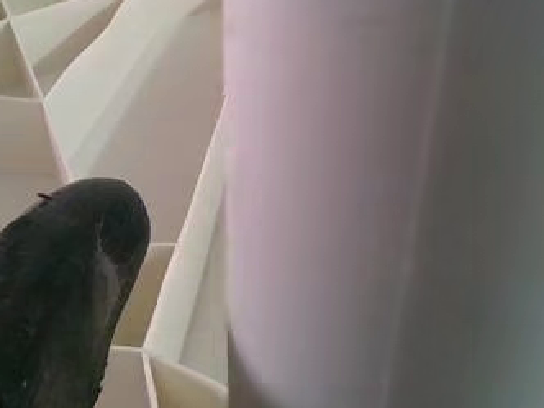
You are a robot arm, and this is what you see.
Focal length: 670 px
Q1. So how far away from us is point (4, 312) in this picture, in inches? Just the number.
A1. 2.5

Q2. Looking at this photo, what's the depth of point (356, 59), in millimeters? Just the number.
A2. 49

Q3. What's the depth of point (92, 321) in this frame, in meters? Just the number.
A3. 0.072

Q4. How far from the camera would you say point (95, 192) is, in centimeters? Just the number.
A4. 8.4

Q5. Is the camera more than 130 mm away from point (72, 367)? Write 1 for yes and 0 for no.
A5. 0

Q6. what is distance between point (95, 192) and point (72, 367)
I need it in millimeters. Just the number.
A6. 25

